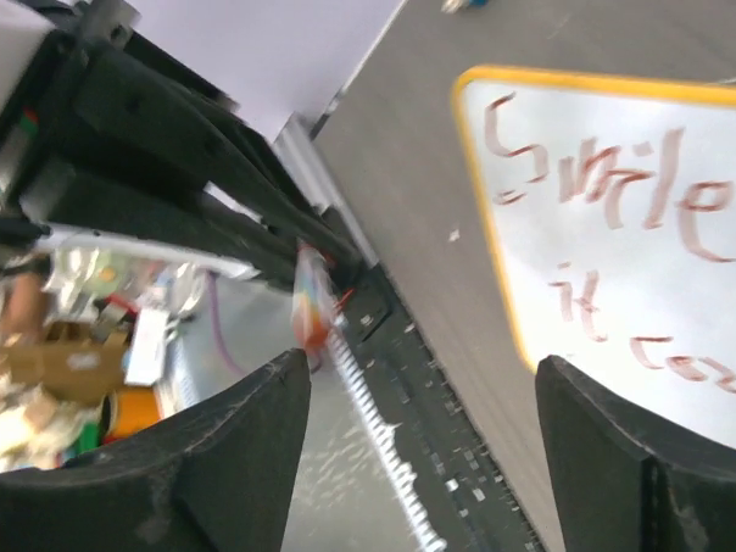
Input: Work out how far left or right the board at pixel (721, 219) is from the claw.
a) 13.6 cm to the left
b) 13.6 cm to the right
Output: b) 13.6 cm to the right
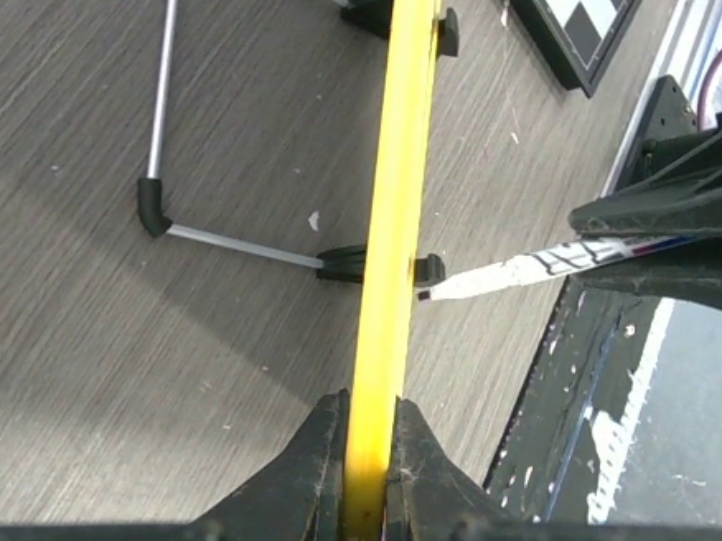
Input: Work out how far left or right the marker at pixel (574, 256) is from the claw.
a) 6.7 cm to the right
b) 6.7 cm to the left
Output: a) 6.7 cm to the right
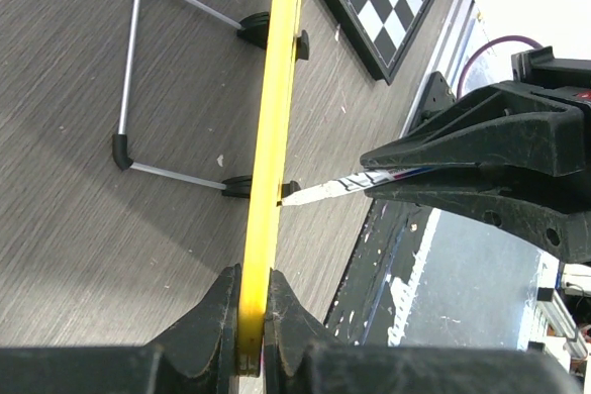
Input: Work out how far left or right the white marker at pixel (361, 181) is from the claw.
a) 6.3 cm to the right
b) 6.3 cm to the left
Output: a) 6.3 cm to the right
